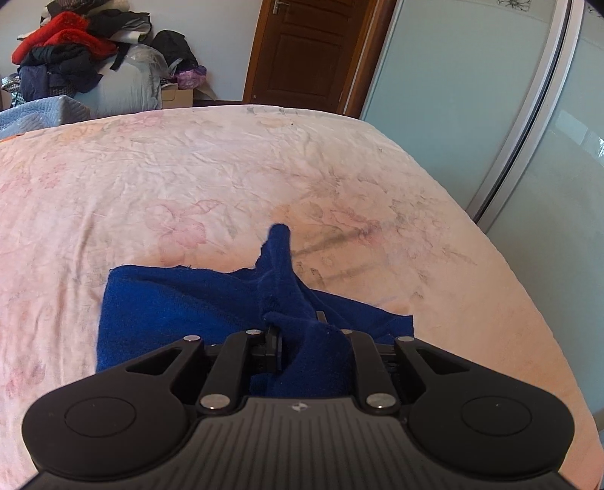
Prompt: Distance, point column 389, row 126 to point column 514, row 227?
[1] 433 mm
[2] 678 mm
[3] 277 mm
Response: 2

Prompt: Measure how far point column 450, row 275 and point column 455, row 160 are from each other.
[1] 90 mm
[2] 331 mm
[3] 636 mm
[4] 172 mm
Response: 3

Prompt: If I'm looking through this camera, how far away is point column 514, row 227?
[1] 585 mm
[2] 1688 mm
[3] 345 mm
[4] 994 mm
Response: 1

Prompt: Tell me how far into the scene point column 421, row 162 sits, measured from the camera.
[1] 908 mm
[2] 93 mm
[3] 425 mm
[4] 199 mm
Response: 1

